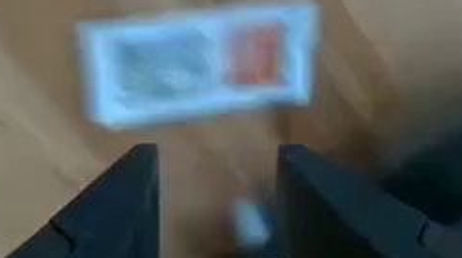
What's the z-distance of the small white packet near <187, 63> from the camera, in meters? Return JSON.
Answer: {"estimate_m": 0.20}
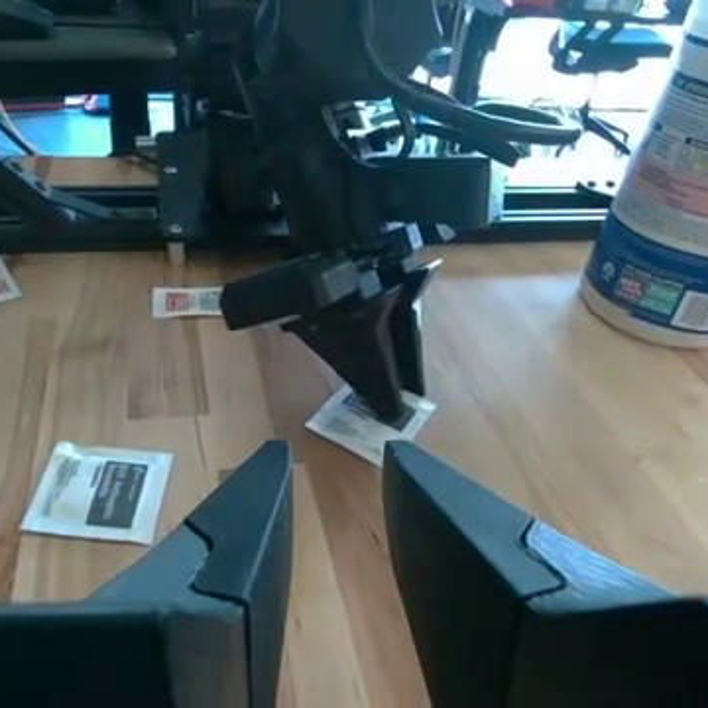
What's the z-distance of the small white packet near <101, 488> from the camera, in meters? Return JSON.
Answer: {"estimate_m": 0.30}
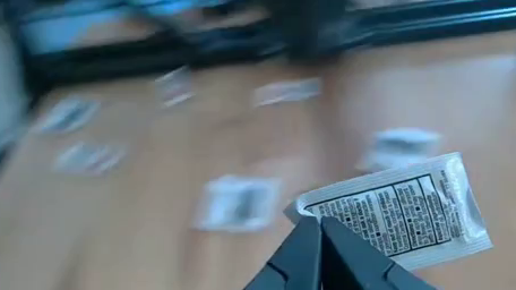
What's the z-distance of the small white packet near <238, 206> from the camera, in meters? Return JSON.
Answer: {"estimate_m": 0.33}
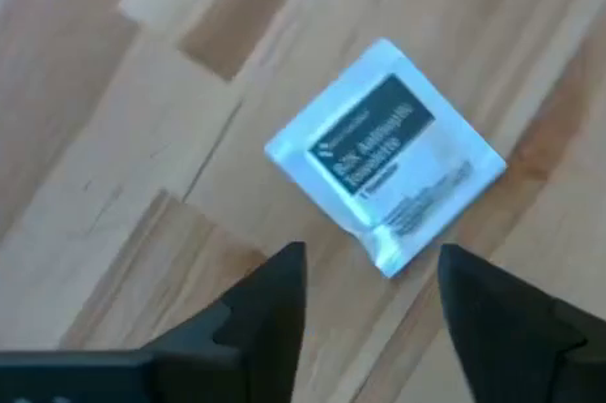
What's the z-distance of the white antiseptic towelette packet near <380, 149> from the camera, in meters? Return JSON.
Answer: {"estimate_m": 0.13}
